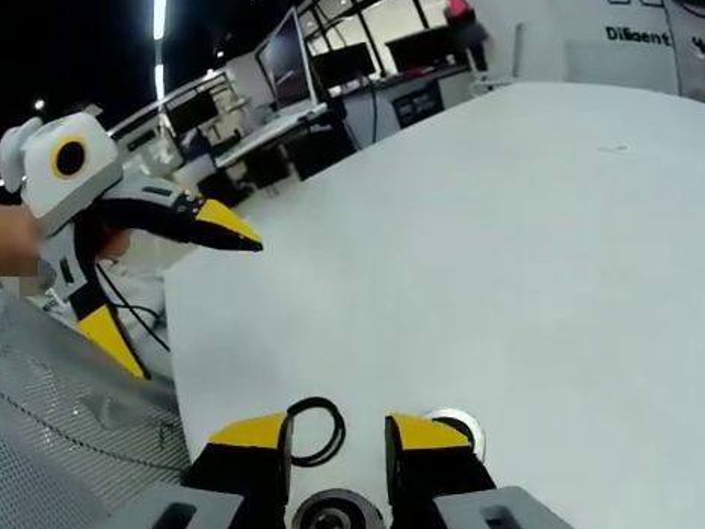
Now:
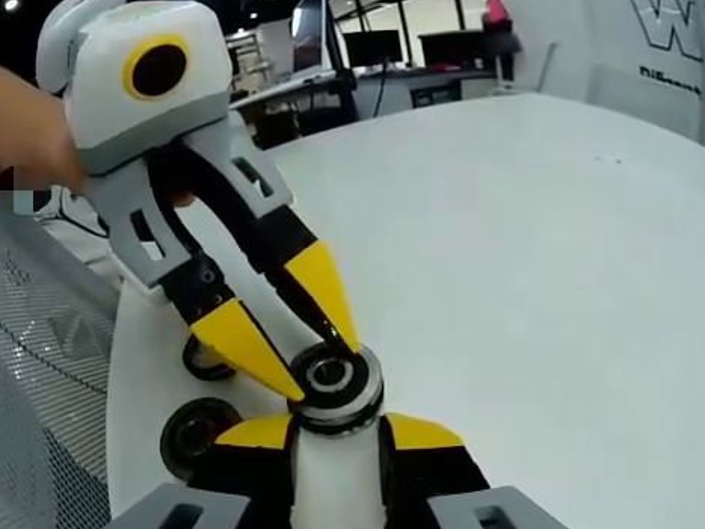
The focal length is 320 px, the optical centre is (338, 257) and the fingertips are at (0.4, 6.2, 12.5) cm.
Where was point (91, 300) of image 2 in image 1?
[126, 388]
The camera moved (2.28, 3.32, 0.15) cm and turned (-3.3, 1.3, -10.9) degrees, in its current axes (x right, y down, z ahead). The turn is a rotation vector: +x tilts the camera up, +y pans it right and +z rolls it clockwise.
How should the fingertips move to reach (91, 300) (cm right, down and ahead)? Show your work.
Same point in image 1: (126, 388)
Lens distortion: too large to triangulate
Depth: about 23.7 cm
Right of the camera: about -23.6 cm
Down from the camera: about 4.1 cm
Offset = (right, down, depth) - fingertips = (-23.6, 4.1, 23.7) - (0.4, 6.2, 12.5) = (-24.0, -2.1, 11.2) cm
Is that point where the fingertips would close? no
